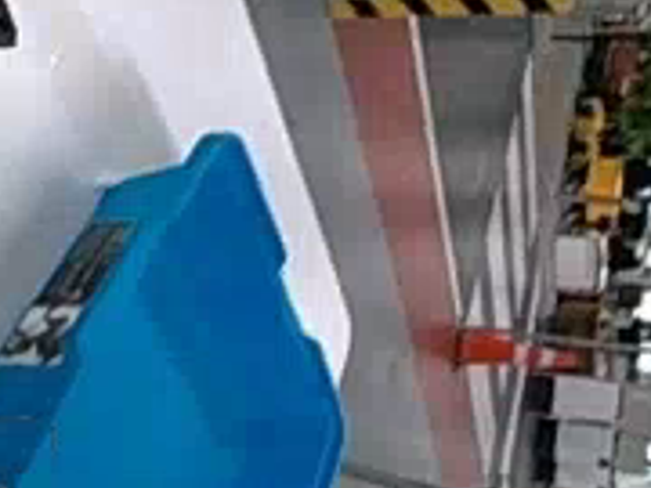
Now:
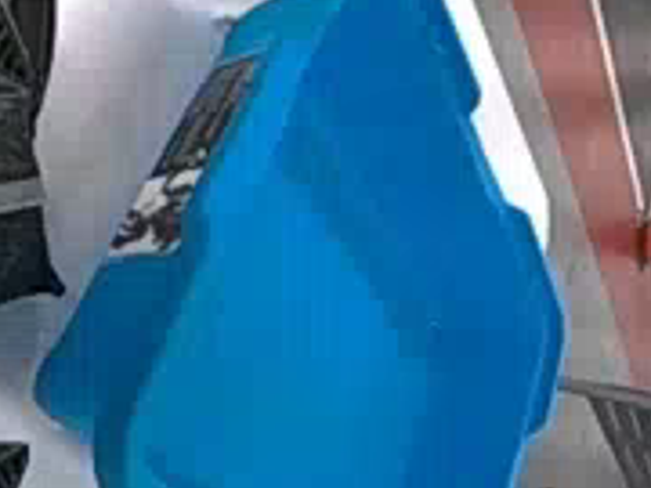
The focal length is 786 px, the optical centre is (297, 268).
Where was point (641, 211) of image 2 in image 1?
[459, 318]
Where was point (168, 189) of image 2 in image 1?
[49, 318]
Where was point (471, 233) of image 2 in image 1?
[277, 353]
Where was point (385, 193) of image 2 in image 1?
[212, 318]
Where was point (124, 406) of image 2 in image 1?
[12, 476]
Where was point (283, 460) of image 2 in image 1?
out of view
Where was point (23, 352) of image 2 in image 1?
out of view
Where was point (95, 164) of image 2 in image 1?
out of view
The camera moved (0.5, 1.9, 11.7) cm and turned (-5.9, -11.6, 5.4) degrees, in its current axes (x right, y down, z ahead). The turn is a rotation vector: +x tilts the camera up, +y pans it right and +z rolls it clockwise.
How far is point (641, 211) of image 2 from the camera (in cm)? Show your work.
Match in image 1: (459, 318)
Lens distortion: small
Without the rotation = (459, 318) rotated by (5.9, 11.6, -5.4) degrees = (635, 213)
Shift in x = 635 - 641 = -6 px, too small to triangulate
Estimated depth ≈ 463.2 cm
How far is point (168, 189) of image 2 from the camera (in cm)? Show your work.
Match in image 1: (49, 318)
Lens distortion: small
Without the rotation = (49, 318) rotated by (5.9, 11.6, -5.4) degrees = (218, 251)
Shift in y = 251 - 189 = 62 px
Pixels from centre = 251 - 268 = -17 px
Depth = (focal length × move down - pixels from centre × move ahead) / shift = (786 × 1.9 - (-17) × 11.7) / 62 = (1493.4 - (-198.9)) / 62 = 1692.3 / 62 = 27.3 cm
